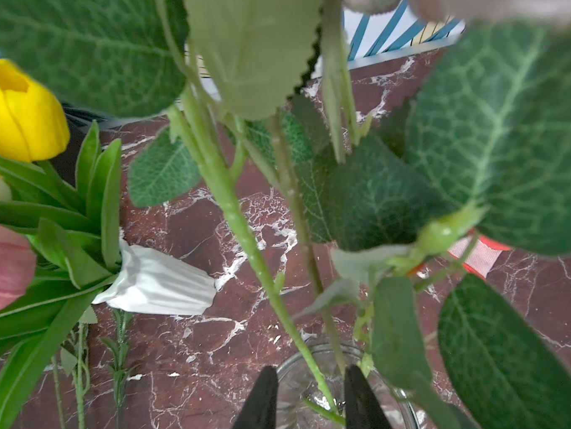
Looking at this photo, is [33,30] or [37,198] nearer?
[33,30]

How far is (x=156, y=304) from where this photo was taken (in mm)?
293

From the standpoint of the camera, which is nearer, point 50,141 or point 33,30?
point 33,30

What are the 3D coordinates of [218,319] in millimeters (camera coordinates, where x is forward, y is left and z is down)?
(403, 92, 137)

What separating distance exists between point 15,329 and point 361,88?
51.4cm

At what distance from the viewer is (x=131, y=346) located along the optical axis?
412 millimetres

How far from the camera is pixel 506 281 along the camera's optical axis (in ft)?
1.17

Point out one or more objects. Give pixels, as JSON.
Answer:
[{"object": "stem", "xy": [233, 202]}]

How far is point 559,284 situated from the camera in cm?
34.4

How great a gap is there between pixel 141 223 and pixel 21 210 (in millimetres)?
318

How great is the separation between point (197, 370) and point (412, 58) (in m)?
0.59

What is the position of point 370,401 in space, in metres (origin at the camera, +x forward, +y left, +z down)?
(0.073, -0.023, 0.047)

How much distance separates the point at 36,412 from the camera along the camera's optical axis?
1.324 feet

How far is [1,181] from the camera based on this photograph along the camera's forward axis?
0.17m

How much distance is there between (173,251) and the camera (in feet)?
1.47

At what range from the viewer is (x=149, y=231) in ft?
1.53

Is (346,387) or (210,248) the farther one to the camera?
(210,248)

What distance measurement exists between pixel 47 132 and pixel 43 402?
1.396 ft
